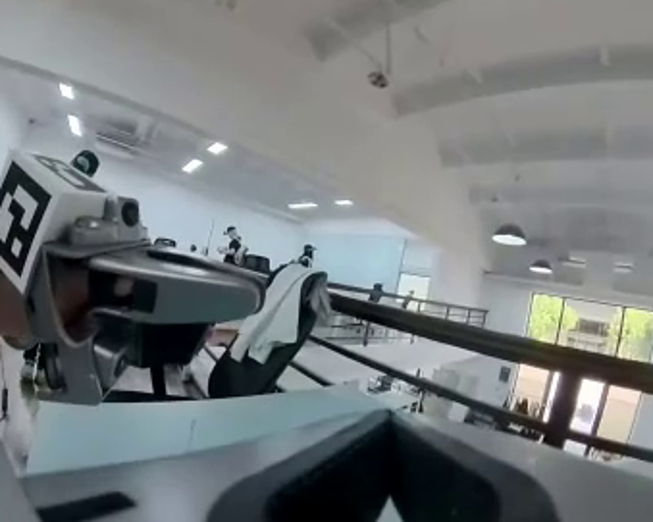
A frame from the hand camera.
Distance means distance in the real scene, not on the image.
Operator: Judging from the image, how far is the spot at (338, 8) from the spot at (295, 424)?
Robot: 344 cm
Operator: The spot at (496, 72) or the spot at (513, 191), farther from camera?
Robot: the spot at (513, 191)
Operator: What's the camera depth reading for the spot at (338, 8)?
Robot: 246 cm
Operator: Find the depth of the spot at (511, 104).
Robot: 303 cm
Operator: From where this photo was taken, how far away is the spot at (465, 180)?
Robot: 503 cm
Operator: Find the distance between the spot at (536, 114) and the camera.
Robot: 297 cm
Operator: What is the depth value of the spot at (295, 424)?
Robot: 62 cm
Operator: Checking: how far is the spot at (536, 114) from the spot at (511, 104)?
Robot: 38 cm
